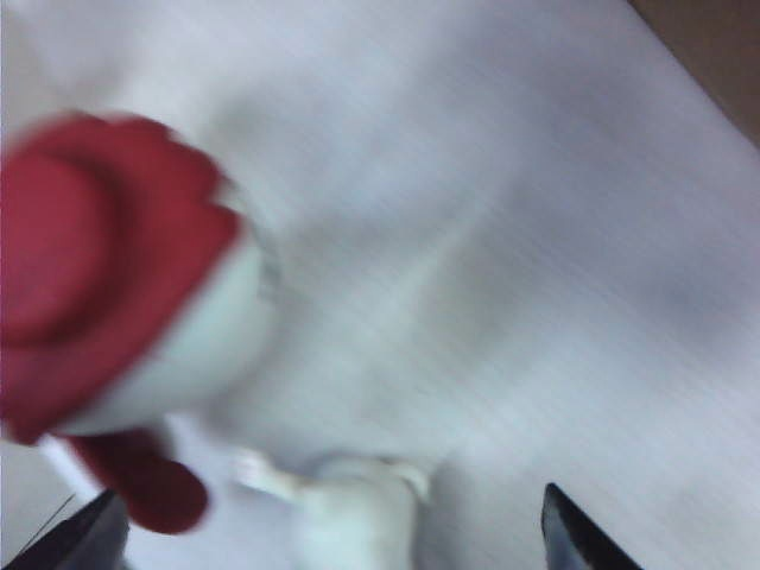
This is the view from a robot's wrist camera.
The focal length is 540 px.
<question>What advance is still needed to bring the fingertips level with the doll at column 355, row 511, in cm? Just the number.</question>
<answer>2.5</answer>
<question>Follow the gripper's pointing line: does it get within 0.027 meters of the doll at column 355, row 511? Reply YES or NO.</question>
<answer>NO</answer>
